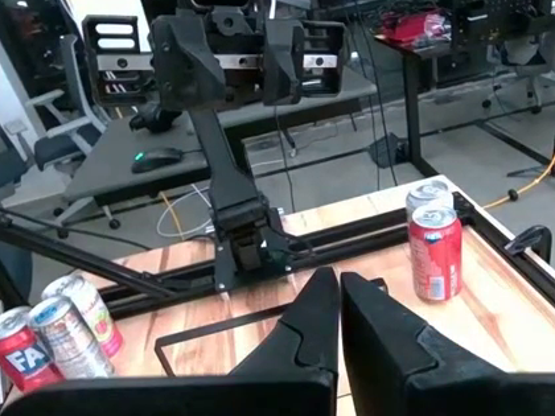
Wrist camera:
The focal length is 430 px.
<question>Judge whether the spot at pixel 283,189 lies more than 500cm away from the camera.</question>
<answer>No</answer>
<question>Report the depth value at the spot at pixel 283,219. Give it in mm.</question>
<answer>Approximately 838mm.</answer>
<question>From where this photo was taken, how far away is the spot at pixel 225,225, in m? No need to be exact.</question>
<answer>About 0.63m.</answer>
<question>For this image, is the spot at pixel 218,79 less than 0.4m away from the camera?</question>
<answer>Yes</answer>
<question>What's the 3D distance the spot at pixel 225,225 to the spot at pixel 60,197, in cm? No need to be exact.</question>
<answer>That's roughly 290cm.</answer>
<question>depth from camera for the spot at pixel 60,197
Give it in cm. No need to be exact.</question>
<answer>About 313cm from the camera.</answer>
